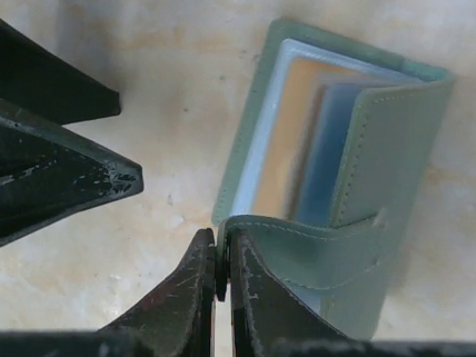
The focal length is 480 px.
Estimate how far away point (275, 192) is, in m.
0.224
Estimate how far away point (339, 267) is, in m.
0.163
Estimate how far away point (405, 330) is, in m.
0.222
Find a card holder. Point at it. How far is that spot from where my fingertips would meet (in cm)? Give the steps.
Where the fingertips would meet: at (226, 237), depth ≈ 14.9 cm
Card holder: at (331, 259), depth ≈ 15.8 cm
Forward = object depth - fingertip depth = 15.8 - 14.9 = 0.9 cm
Right of the fingertips ≈ 3.4 cm
Down from the fingertips ≈ 0.9 cm
Distance = √(forward² + right² + down²) = √(0.9² + 3.4² + 0.9²) = 3.6 cm
